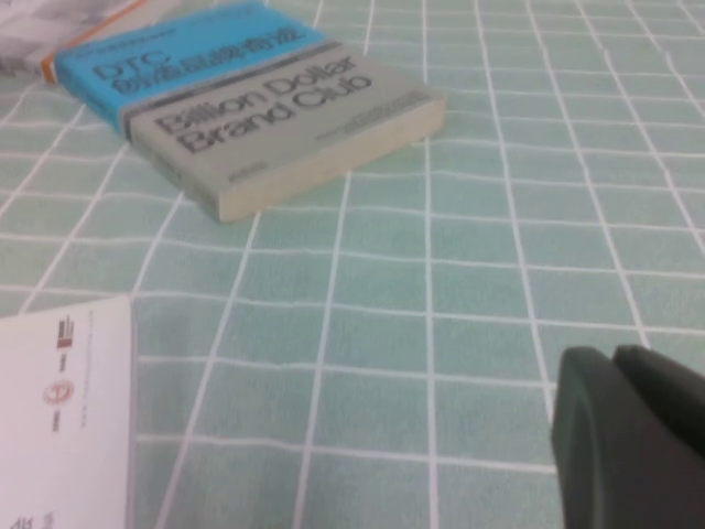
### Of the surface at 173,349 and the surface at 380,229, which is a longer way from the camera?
The surface at 380,229

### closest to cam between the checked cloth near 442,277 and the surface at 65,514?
The surface at 65,514

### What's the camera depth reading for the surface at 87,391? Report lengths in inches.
10.2 inches

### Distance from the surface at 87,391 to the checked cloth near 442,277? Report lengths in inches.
6.5 inches

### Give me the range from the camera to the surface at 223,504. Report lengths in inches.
9.2 inches

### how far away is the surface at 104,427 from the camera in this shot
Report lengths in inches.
9.8 inches

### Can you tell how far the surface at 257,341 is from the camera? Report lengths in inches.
11.5 inches

